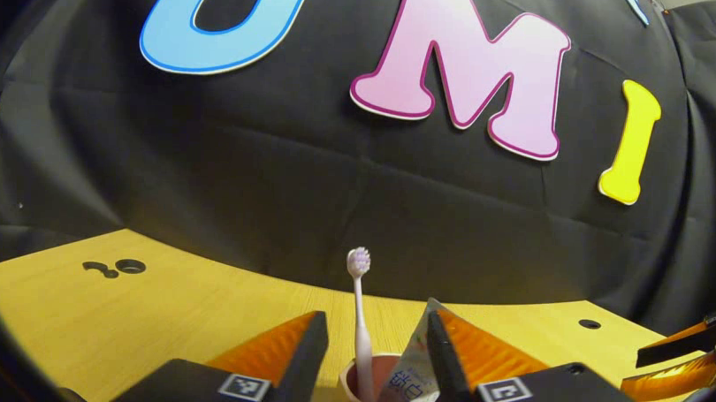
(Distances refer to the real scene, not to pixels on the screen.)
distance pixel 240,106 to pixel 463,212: 37 centimetres
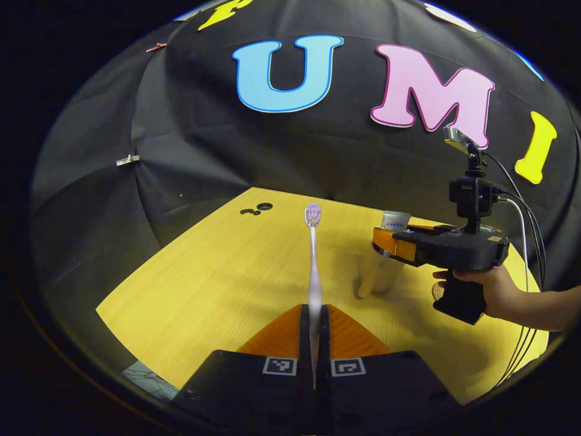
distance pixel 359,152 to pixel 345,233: 26 centimetres
